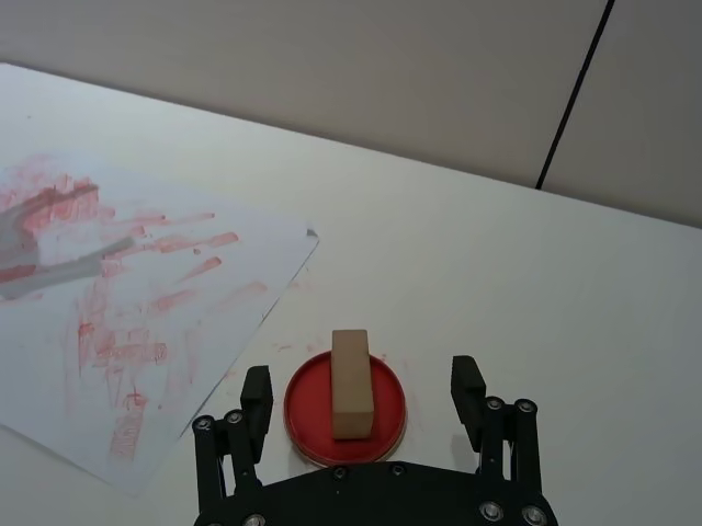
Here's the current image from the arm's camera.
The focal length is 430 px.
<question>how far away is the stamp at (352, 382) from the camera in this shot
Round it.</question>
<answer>8 in.</answer>
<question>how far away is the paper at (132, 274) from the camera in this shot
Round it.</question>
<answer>12 in.</answer>
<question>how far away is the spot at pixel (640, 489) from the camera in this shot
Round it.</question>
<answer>9 in.</answer>
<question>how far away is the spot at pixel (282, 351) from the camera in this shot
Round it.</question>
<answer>11 in.</answer>
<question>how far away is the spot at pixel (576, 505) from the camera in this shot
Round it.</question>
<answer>9 in.</answer>
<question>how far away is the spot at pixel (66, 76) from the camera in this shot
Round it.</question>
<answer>21 in.</answer>
